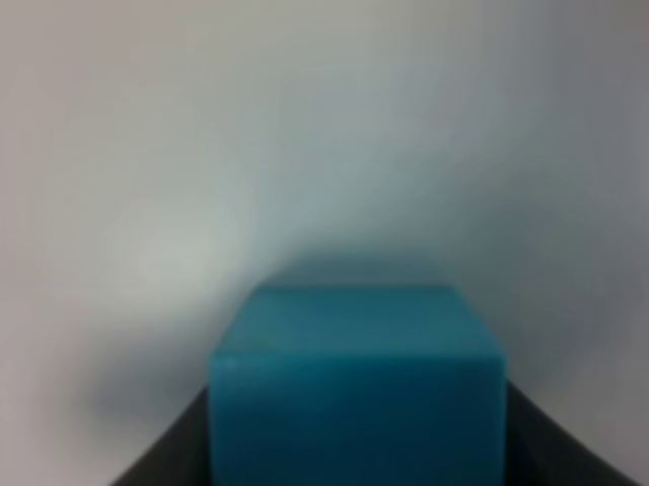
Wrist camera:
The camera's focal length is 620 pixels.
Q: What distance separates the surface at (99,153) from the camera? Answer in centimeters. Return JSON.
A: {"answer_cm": 11.8}
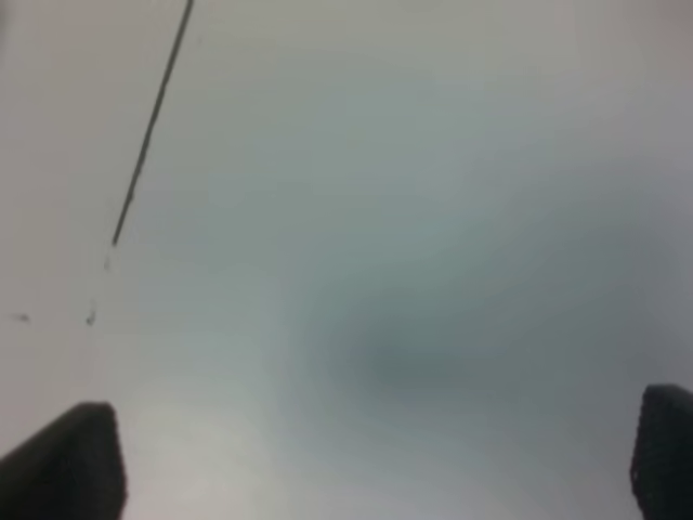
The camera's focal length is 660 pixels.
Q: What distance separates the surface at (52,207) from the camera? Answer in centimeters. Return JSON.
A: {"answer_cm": 28.1}
